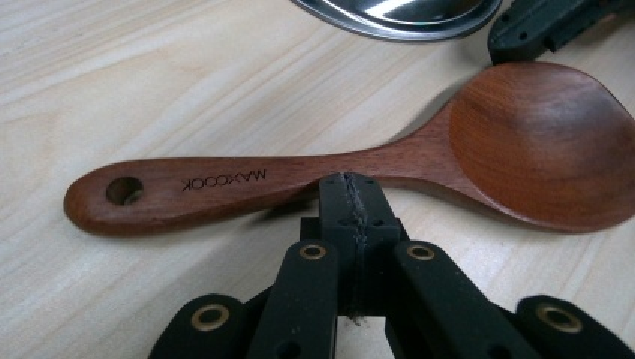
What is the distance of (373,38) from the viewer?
0.15 meters

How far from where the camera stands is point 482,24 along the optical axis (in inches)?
6.60

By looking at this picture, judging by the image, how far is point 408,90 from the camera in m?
0.14

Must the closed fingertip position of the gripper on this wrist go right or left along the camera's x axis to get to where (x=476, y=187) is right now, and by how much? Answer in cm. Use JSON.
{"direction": "right", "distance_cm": 4.7}

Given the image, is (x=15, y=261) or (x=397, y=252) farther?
(x=15, y=261)

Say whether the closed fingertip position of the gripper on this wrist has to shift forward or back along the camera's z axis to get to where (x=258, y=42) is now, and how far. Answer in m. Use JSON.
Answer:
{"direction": "forward", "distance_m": 0.027}

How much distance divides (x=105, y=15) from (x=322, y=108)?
97mm

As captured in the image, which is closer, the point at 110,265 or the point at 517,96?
the point at 110,265

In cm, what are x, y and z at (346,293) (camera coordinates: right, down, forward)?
(0.7, 2.7, 7.8)

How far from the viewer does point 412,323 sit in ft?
0.22

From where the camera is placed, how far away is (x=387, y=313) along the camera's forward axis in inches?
3.09

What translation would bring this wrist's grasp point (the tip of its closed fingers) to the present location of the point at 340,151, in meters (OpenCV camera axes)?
(-0.001, -0.018, 0.014)

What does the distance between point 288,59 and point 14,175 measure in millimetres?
106

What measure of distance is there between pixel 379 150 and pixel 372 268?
51 millimetres

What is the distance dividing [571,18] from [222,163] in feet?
0.47

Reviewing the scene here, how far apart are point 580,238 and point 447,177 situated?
6.8 cm

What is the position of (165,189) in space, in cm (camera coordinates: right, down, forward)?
(-4.6, 0.3, 9.8)

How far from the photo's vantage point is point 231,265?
0.346ft

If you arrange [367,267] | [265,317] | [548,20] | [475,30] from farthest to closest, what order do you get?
[475,30], [548,20], [367,267], [265,317]

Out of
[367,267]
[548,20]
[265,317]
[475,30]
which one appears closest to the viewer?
[265,317]

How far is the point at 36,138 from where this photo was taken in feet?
0.36

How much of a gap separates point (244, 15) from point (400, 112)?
8.2cm

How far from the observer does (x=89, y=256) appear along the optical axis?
99 millimetres

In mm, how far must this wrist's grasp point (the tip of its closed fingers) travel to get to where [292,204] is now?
19

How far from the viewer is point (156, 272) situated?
0.331 feet

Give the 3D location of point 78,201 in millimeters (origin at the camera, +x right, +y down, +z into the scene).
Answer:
(-69, 6, 93)
